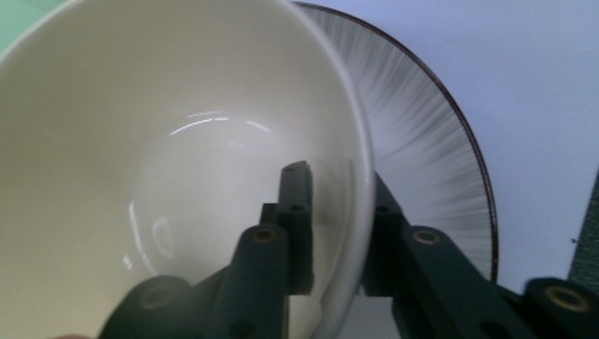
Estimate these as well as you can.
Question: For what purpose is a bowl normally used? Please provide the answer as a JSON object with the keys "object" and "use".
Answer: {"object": "bowl", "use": "holding food or liquids"}

Question: Can you tell how far pixel (451, 134) is from the camera?
Answer: 11.0 cm or so.

Question: the plate located at (425, 141) further than 30 cm from cam
(Y/N)
Answer: N

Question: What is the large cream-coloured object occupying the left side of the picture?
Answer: The object on the left side of the picture is a bowl.

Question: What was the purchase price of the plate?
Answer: The purchase price of the plate cannot be determined from the photo.

